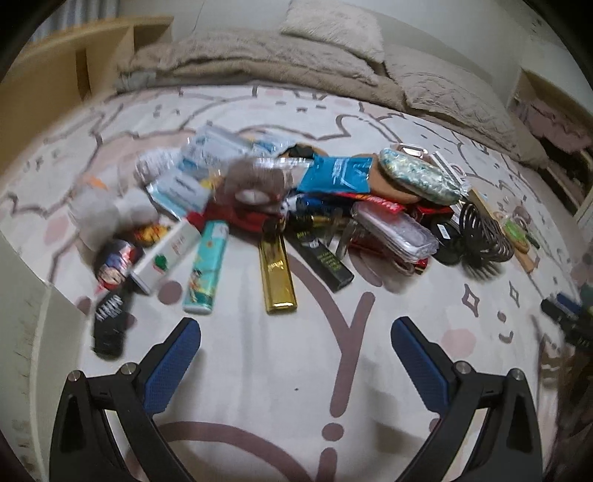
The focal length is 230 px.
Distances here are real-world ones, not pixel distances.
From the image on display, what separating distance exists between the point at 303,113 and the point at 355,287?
36.4 centimetres

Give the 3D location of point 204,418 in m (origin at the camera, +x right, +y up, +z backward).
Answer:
(-0.051, -0.093, -0.096)

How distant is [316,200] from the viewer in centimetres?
19.7

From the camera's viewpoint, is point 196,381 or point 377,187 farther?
point 377,187

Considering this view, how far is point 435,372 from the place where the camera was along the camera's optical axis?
6.3 cm

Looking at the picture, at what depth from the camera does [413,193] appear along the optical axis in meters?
0.20

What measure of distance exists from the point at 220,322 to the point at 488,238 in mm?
244

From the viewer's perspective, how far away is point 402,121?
453mm

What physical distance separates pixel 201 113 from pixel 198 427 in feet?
1.48

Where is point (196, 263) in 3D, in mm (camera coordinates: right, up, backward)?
(-73, -7, -159)

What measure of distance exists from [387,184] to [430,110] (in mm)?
635

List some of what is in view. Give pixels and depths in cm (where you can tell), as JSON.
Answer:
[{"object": "pale curved wall", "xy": [26, 308]}, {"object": "shiny gold rectangular box", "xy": [278, 276], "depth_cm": 16.2}, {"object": "blue foil packet", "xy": [339, 174], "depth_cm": 20.0}, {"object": "black coiled wire spring", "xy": [482, 237]}, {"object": "patterned pale bed cover", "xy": [297, 408], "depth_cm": 10.9}]

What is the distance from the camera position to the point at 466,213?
18.7 centimetres

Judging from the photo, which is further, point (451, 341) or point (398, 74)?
point (398, 74)

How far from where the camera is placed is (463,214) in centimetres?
19.0

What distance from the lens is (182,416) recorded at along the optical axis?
9.4cm

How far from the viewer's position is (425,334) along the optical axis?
14.5 centimetres

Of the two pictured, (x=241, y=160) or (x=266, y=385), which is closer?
(x=266, y=385)
